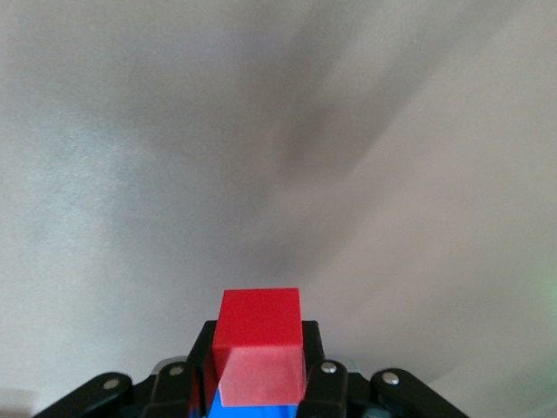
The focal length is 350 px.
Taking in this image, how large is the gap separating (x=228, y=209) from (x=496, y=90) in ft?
0.548

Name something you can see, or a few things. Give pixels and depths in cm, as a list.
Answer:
- red cube [258, 347]: 12.9 cm

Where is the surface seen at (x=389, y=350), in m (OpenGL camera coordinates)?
(0.115, -0.146, -0.358)

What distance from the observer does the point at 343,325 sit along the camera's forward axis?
31.6 centimetres

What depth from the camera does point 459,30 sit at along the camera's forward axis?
16.8cm

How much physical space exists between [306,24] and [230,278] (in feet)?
0.572

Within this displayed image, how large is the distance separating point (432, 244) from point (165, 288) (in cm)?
20.1

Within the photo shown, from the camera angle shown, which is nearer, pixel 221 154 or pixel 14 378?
pixel 221 154

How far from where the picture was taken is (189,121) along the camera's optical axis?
0.590 feet

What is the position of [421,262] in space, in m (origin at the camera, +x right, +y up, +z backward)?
(0.113, -0.042, -0.275)

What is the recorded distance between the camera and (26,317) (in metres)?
0.257

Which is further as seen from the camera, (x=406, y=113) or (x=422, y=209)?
(x=422, y=209)

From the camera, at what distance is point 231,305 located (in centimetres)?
14.9

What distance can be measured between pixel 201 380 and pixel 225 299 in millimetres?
37

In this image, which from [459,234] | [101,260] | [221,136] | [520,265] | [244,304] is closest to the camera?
[244,304]

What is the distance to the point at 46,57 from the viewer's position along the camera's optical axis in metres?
0.154

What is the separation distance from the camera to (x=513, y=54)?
179 mm

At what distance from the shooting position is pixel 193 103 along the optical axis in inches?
6.88
